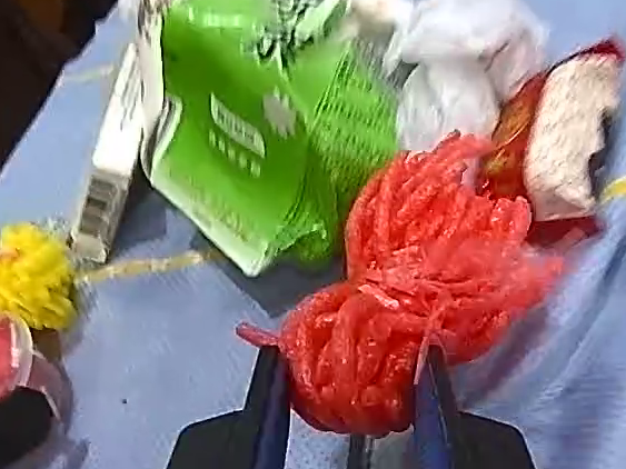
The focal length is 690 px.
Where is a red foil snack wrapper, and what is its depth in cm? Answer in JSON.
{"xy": [549, 138], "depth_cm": 16.9}
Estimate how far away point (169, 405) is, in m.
0.199
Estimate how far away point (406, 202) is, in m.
0.150
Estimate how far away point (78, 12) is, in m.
1.109
